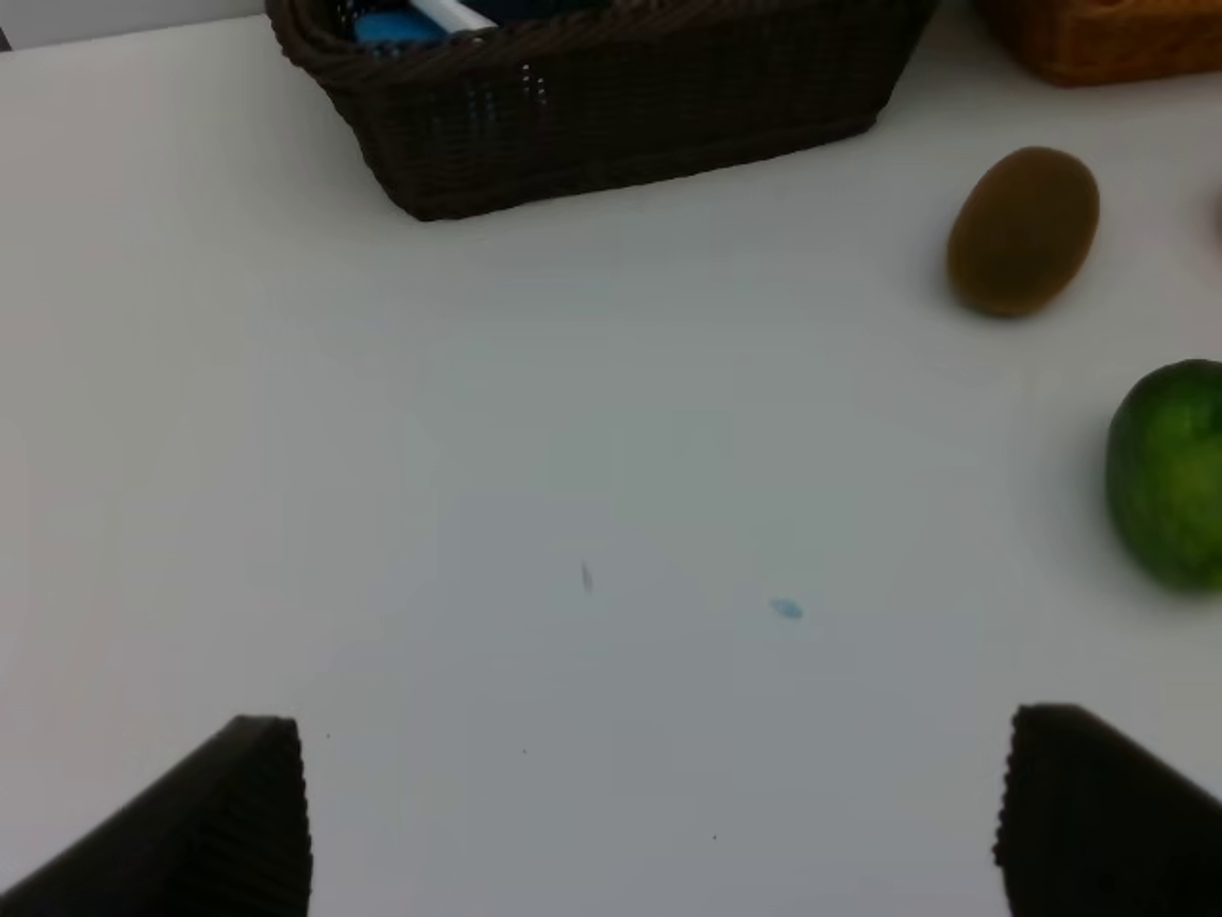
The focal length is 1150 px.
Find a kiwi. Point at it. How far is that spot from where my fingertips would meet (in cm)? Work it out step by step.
Where the fingertips would meet: pixel (653, 746), depth ≈ 12.4 cm
Kiwi: pixel (1026, 230), depth ≈ 46.4 cm
Ahead = object depth - fingertip depth = 46.4 - 12.4 = 34.0 cm
Right of the fingertips ≈ 15.8 cm
Down from the fingertips ≈ -12.3 cm
Straight-line distance = √(ahead² + right² + down²) = √(34.0² + 15.8² + (-12.3)²) = 39.5 cm
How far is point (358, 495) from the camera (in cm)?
43.2
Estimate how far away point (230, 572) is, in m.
0.41
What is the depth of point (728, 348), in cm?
48.2
